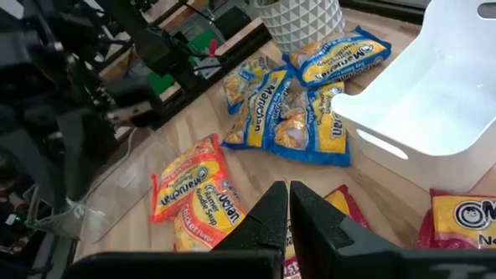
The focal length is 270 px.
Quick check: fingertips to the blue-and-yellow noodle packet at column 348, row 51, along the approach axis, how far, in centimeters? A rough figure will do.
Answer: 34 centimeters.
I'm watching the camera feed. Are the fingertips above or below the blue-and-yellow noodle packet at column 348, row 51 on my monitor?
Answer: Below.
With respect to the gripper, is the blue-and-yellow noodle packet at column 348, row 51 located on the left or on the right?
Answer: Right.
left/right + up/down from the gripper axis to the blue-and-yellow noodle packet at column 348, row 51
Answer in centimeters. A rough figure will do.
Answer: Right: 11 centimeters / up: 5 centimeters.
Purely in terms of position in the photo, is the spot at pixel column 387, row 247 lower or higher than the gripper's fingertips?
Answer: Lower.
